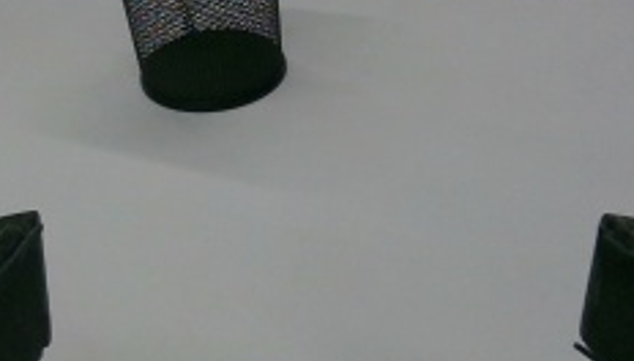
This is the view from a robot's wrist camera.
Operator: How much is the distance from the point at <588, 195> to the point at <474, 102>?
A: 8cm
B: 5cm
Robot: A
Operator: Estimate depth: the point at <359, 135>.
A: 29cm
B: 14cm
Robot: A
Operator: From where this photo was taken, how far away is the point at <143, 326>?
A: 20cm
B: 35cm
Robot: A
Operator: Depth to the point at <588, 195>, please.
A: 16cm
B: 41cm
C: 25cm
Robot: C
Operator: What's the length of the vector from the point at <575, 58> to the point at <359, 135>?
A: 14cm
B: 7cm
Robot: A
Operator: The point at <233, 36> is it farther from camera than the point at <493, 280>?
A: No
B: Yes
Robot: B
